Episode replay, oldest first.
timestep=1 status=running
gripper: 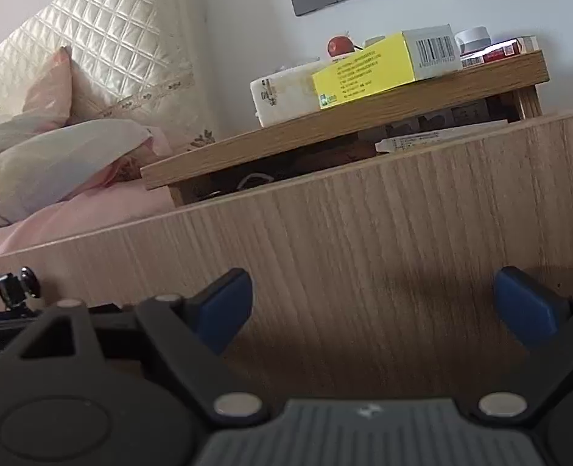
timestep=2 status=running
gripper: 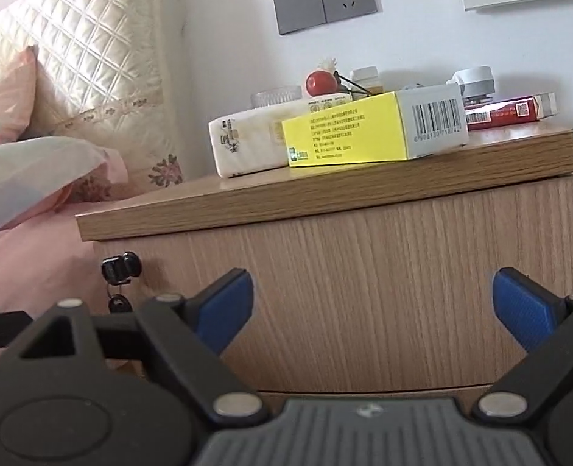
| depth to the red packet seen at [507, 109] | 13.3 inches |
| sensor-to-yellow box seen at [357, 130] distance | 10.8 inches |
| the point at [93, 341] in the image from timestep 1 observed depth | 3.1 inches |
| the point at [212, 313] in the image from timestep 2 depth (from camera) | 4.4 inches |
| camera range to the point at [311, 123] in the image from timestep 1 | 14.4 inches |
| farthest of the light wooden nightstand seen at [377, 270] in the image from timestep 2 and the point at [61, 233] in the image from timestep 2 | The point at [61, 233] in the image from timestep 2 |
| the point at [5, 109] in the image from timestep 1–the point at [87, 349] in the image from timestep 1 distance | 43.2 inches |
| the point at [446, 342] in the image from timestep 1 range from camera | 5.9 inches |
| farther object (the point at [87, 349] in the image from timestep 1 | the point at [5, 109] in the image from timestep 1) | The point at [5, 109] in the image from timestep 1 |
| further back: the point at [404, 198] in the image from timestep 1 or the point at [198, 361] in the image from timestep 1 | The point at [404, 198] in the image from timestep 1 |
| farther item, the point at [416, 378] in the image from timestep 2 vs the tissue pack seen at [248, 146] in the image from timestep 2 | The tissue pack seen at [248, 146] in the image from timestep 2 |
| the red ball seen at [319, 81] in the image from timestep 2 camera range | 17.3 inches |
